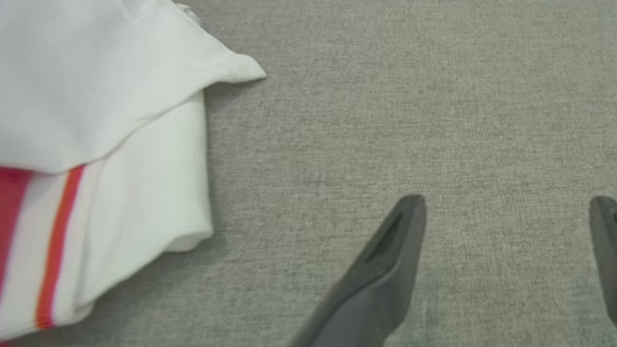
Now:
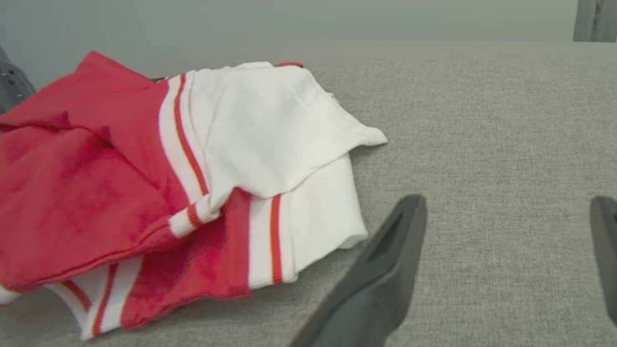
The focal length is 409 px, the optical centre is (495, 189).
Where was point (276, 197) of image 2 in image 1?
[75, 170]
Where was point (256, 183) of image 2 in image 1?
[36, 150]
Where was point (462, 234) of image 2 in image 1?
[371, 218]
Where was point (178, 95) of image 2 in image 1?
out of view
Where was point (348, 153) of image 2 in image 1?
[200, 95]
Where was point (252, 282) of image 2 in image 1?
[0, 331]
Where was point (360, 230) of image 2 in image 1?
[199, 225]
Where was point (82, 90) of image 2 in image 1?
out of view
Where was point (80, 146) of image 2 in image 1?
out of view
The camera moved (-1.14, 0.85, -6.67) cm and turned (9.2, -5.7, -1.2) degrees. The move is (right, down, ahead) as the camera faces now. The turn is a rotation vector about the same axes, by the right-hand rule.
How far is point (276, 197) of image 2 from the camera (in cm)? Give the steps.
In image 1: (75, 170)
Lens distortion: too large to triangulate
Estimated depth ≈ 20.3 cm
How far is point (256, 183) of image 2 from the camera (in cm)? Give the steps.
In image 1: (36, 150)
Lens distortion: too large to triangulate
Estimated depth ≈ 19.8 cm
